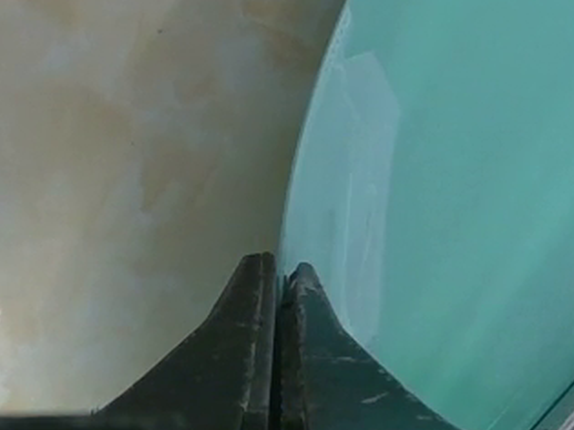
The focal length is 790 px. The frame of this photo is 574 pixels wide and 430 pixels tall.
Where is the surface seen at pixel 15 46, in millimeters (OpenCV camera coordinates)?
(-59, -37, 168)

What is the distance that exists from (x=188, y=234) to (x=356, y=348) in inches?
4.67

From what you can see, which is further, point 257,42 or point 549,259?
point 549,259

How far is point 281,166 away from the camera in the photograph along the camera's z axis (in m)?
0.219

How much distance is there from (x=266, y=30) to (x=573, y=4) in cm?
10.3

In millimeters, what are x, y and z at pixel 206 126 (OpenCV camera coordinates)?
(-21, -23, 201)

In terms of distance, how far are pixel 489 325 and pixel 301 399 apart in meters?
0.214

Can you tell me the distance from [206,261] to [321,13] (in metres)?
0.074

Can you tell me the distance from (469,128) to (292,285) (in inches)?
4.97

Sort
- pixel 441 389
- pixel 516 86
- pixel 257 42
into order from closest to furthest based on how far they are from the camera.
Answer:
pixel 257 42 < pixel 516 86 < pixel 441 389

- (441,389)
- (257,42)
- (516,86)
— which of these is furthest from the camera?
(441,389)

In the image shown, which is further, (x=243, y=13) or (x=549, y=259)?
(x=549, y=259)

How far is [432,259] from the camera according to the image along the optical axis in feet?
0.833

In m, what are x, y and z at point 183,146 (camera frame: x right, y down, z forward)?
(-0.027, -0.018, 0.200)

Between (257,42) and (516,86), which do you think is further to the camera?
(516,86)

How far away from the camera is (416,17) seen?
210 millimetres

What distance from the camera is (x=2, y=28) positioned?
165 millimetres

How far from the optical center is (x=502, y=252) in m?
0.270

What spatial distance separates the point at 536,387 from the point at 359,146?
6.30 inches

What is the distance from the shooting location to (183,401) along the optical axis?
0.271 feet

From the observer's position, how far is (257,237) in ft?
0.741

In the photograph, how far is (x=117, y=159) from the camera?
0.631ft

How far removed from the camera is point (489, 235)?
0.864 feet
